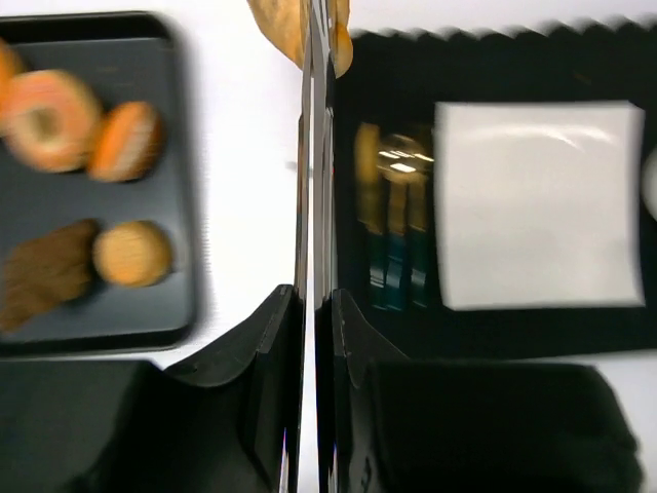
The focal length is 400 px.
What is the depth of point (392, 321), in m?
0.429
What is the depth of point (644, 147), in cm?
42.9
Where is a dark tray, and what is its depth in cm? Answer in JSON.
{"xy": [124, 53], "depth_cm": 41.6}
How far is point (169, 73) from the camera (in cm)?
41.9
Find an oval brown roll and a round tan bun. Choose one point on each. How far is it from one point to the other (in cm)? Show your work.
Oval brown roll: pixel (128, 144), depth: about 37.7 cm
Round tan bun: pixel (133, 257), depth: about 38.6 cm
Offset across the image: about 10.6 cm
Depth offset = 38.6 - 37.7 = 0.9 cm
Distance = sqrt(offset across the image^2 + depth offset^2) = sqrt(10.6^2 + 0.9^2) = 10.6 cm
